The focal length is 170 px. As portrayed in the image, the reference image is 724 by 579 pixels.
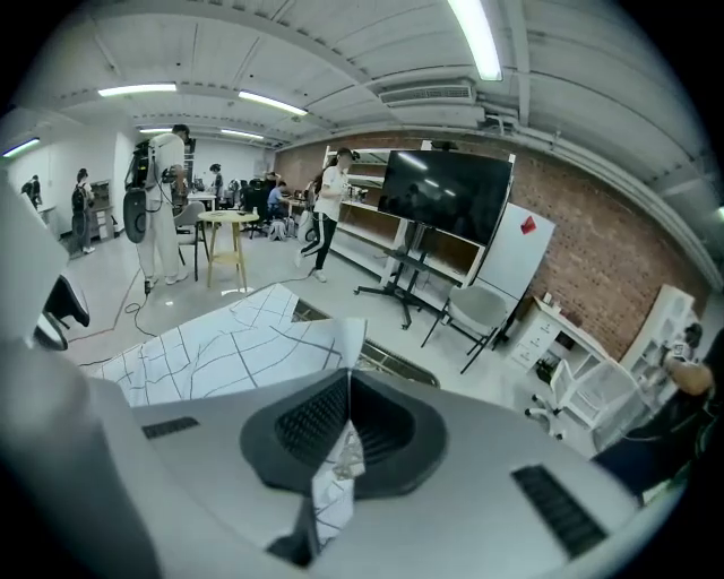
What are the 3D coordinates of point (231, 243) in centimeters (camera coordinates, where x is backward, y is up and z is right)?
(-270.0, 81.8, -224.7)

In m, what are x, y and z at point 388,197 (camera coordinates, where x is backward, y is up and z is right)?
(-1.768, 1.019, 0.382)

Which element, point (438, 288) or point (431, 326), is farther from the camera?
point (438, 288)

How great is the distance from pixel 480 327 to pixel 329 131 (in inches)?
190.83

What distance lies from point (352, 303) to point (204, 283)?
1.697 meters

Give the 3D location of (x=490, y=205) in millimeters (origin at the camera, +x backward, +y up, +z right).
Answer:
(-1061, 653, 1066)

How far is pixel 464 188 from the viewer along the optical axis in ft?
3.875

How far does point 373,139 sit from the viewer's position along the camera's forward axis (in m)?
2.682

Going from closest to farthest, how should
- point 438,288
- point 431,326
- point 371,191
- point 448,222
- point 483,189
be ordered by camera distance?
point 483,189 < point 448,222 < point 431,326 < point 438,288 < point 371,191

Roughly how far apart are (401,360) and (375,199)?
310.6 centimetres

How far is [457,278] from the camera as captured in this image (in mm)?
1765

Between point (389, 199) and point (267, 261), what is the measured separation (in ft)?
6.164

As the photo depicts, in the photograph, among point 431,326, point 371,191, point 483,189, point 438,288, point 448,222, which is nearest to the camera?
point 483,189

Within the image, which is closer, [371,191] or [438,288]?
[438,288]

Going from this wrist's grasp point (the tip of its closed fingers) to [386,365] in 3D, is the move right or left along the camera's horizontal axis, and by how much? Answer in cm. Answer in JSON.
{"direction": "right", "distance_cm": 8.9}

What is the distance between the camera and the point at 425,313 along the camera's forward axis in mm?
2053

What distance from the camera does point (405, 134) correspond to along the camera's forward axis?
2258 millimetres

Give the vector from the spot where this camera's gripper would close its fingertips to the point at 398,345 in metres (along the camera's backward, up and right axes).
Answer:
(-1.363, -0.459, 0.404)

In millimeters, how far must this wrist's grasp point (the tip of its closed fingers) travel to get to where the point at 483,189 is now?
1646

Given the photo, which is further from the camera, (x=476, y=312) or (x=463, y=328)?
(x=463, y=328)

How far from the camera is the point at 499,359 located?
151.3 cm

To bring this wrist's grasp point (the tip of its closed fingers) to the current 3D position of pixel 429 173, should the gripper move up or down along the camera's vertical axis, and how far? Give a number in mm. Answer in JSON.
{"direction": "up", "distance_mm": 1138}

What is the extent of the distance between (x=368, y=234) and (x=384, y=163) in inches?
53.50

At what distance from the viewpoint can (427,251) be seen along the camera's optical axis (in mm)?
1726

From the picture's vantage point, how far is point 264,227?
11.651ft

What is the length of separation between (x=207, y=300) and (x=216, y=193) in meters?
3.339

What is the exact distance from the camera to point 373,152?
2.131 meters
